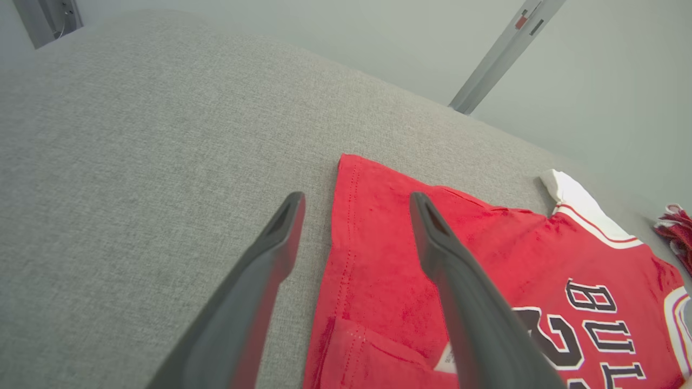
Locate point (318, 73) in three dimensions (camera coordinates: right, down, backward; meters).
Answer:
(-0.034, -0.139, -0.326)

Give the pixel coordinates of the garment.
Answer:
(486, 259)

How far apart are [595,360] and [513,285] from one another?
3.38 inches

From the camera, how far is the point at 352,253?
0.575 feet

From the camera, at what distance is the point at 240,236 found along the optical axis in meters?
0.166

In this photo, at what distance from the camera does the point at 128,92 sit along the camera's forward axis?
21.0cm

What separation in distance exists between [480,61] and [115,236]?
0.742 m

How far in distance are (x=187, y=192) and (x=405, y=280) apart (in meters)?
0.159

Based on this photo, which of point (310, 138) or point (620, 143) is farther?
point (620, 143)

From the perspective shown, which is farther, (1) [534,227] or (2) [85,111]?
(1) [534,227]

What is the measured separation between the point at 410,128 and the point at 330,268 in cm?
20.6

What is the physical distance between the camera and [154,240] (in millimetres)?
150

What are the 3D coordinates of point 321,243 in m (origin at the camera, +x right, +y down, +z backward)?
(-0.017, 0.041, -0.181)

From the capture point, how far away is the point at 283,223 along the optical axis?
89 mm

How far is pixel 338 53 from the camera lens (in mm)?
641

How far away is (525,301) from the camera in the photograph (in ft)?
0.674

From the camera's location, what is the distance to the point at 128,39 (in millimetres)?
257

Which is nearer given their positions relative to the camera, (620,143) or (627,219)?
(627,219)
